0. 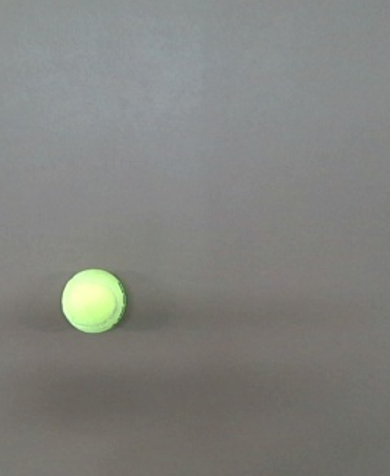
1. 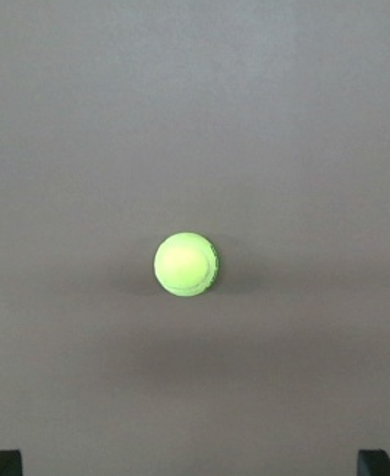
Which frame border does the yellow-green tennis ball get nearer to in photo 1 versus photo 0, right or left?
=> right
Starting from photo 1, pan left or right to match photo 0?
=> right
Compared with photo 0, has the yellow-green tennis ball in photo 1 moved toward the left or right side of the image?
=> right
